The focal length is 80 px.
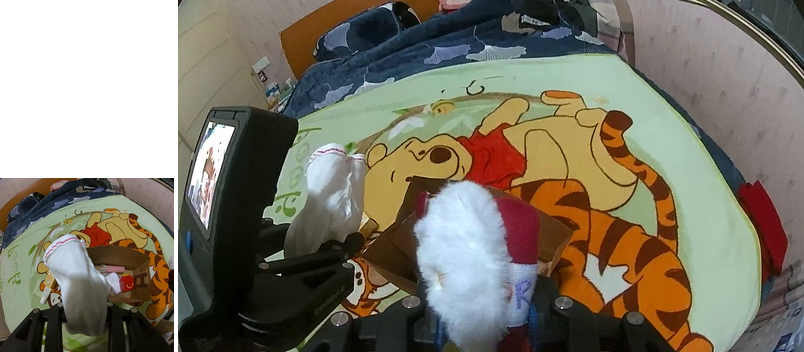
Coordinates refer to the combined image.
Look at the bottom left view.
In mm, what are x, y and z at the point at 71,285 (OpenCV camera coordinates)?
(-13, 17, 69)

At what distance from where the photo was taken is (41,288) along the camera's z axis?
15.35 inches

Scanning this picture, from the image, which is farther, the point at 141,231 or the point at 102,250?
the point at 141,231

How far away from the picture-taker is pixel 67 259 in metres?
0.076

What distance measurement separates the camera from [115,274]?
0.343m

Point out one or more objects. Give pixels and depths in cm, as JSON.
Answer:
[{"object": "pink hair roller", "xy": [115, 269], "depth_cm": 34.3}, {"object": "cream tube", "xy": [45, 294], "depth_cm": 36.0}, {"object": "open cardboard box", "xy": [122, 257], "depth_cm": 27.5}, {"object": "green cartoon blanket", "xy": [20, 298], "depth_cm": 37.2}, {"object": "yellow smile", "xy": [126, 285], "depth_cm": 28.7}, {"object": "small orange box", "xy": [49, 278], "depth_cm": 35.7}]

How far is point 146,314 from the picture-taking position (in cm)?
26.9

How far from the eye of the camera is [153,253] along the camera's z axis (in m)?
0.382

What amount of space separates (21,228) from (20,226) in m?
0.091

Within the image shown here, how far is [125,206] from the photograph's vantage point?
563 millimetres

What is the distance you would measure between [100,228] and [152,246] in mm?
359

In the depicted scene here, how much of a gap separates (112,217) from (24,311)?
34.58 inches

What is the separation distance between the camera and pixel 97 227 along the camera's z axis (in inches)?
18.84

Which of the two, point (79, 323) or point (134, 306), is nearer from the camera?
point (79, 323)

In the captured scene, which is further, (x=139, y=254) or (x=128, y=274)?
(x=128, y=274)

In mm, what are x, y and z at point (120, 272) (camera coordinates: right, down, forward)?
(156, 35, 364)

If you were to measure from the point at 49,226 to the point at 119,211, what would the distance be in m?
0.566

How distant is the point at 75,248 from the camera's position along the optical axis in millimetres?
80
